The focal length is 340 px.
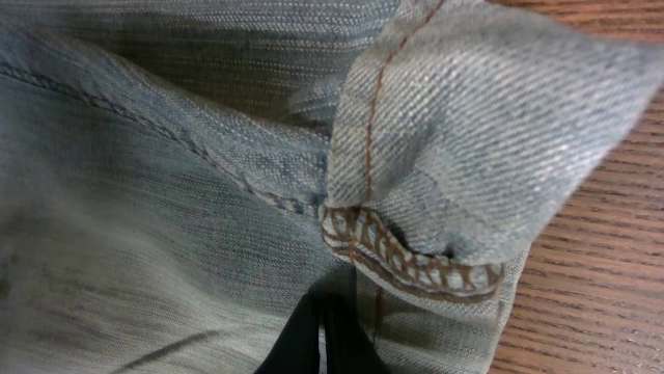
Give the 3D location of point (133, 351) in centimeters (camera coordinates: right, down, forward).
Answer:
(-7.0, 5.9, 11.9)

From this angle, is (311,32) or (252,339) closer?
(311,32)

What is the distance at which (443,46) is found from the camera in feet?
0.220

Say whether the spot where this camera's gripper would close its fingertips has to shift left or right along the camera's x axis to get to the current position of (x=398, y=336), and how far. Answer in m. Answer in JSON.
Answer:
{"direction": "right", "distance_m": 0.019}

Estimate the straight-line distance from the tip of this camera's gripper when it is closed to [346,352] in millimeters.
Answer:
34

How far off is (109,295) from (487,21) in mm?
141

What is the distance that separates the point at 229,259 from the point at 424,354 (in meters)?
0.061

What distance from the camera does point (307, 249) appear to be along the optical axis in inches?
3.73

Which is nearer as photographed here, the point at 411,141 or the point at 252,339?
the point at 411,141

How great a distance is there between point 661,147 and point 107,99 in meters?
0.139

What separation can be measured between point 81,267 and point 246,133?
0.088 meters

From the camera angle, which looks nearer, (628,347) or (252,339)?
(628,347)

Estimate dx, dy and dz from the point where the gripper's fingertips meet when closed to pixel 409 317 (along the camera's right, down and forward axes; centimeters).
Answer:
(2.1, 0.0, -0.6)

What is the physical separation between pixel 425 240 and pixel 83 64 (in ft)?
0.362

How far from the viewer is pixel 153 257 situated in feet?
0.368

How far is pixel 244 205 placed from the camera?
0.322 feet

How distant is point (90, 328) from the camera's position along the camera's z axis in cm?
12.2

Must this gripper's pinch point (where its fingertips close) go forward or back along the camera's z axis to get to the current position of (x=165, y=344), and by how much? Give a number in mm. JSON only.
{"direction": "forward", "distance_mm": 21}

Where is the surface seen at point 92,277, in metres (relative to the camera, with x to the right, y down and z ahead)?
(-0.085, 0.033, 0.120)

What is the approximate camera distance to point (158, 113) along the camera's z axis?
0.097 m

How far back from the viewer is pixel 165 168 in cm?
10.4

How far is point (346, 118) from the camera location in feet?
0.247

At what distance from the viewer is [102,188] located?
112mm

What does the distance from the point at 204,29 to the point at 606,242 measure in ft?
0.362

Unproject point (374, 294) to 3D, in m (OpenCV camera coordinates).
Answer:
(0.012, 0.029, 0.090)
